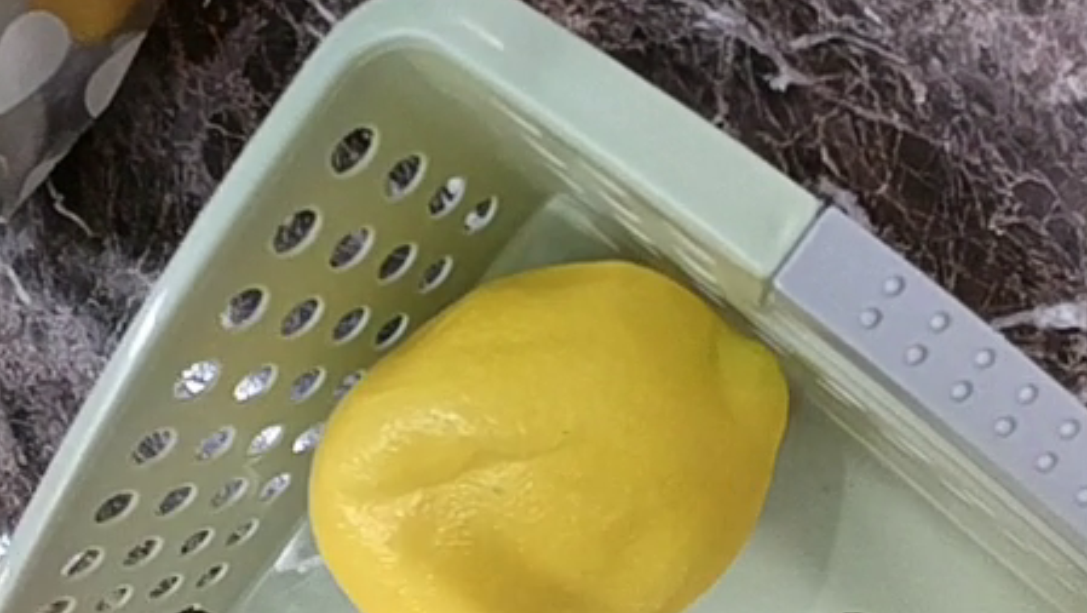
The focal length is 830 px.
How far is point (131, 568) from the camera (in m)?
0.14
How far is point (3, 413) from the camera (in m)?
0.23
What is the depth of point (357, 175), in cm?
12.3
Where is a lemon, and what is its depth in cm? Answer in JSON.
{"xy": [538, 480], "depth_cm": 11.3}
